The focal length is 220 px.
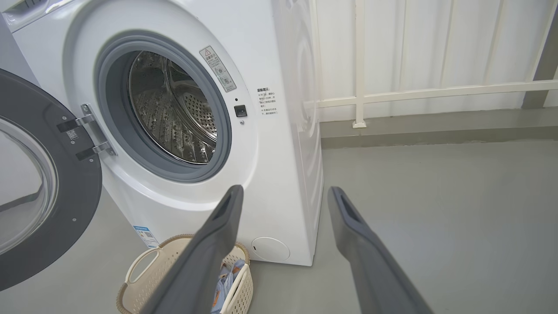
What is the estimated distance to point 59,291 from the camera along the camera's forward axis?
621mm

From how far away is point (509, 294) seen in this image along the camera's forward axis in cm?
41.8

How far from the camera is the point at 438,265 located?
1.657 feet

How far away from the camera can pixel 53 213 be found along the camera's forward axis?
0.442 meters

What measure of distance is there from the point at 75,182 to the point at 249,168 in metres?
0.388

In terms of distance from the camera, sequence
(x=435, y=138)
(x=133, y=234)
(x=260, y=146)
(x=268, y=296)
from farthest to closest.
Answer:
(x=435, y=138)
(x=133, y=234)
(x=268, y=296)
(x=260, y=146)

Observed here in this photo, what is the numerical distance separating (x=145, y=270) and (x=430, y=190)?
89.6cm

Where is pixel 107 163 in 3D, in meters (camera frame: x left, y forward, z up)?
(0.423, 0.527, -0.014)

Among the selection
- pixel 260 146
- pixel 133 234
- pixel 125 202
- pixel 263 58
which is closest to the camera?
pixel 263 58

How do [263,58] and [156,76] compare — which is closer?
[263,58]

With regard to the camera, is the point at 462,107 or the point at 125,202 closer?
the point at 125,202

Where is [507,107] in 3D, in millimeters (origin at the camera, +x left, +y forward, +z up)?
(-1092, 967, 236)

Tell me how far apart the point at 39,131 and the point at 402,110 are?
1320mm

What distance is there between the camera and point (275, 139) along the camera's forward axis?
0.382 meters

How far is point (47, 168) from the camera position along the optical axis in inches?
16.28

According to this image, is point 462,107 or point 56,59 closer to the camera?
point 56,59

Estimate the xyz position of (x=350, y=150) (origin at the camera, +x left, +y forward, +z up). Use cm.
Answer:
(-36.3, 106.5, 3.3)

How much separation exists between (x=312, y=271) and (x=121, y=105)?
0.614 meters

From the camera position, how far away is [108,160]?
0.526 metres

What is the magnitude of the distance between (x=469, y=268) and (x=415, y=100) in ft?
2.707

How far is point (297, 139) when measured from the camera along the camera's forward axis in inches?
15.58

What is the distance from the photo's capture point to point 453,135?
0.930 metres

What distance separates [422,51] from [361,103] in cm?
32.4
